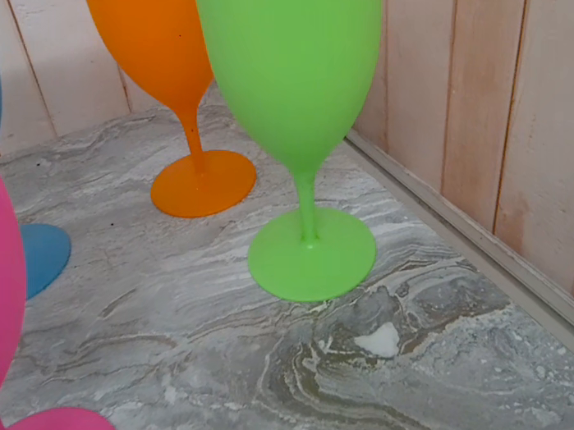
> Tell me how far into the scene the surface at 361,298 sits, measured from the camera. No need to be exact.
about 0.29 m
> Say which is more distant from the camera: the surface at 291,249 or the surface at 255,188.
the surface at 255,188
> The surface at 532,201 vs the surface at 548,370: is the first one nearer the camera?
nope
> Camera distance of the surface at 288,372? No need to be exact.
about 0.26 m
